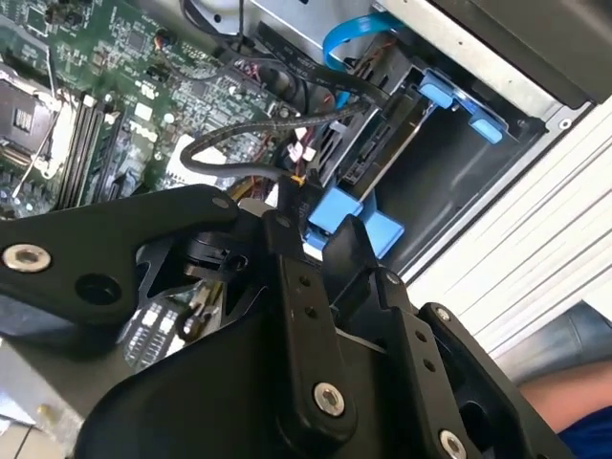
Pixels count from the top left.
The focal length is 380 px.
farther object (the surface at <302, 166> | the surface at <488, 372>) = surface at <302, 166>
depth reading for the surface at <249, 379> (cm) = 7
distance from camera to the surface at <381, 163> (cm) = 20
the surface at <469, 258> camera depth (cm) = 41
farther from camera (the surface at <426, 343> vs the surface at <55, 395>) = surface at <426, 343>
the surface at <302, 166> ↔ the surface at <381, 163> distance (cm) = 10
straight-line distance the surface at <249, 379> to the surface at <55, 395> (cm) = 3
